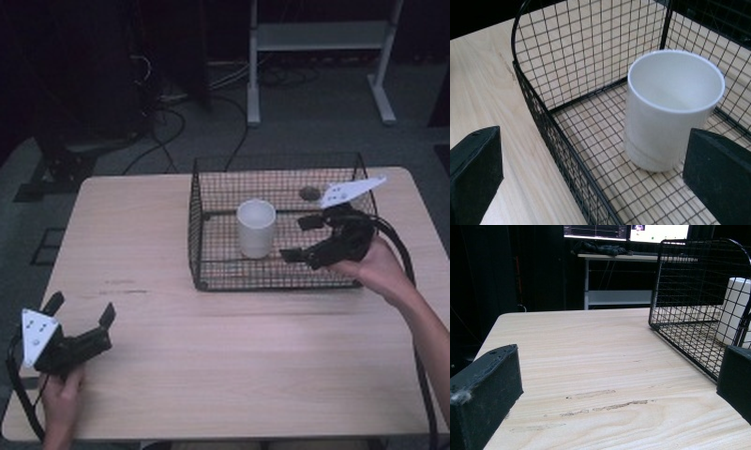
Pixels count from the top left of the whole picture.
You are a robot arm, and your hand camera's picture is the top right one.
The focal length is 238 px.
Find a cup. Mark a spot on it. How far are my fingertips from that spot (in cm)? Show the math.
Where the fingertips would meet: at (588, 135), depth ≈ 11.2 cm
Cup: at (666, 110), depth ≈ 16.6 cm
Ahead = object depth − fingertip depth = 16.6 − 11.2 = 5.4 cm
Right of the fingertips ≈ 5.9 cm
Down from the fingertips ≈ -1.4 cm
Straight-line distance = √(ahead² + right² + down²) = √(5.4² + 5.9² + (-1.4)²) = 8.1 cm
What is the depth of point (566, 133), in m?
0.302
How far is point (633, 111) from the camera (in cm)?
19.3
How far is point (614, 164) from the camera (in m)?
0.267
